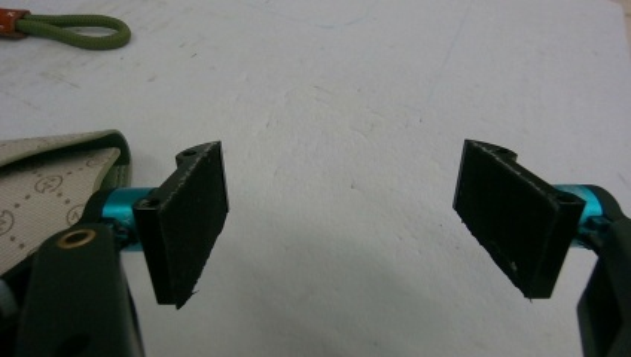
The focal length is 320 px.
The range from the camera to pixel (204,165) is 9 cm.
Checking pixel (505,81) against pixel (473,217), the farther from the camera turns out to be pixel (505,81).
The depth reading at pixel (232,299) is 12 cm.
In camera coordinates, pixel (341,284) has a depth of 13 cm.
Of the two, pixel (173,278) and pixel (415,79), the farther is pixel (415,79).
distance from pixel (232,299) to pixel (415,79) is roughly 17 cm
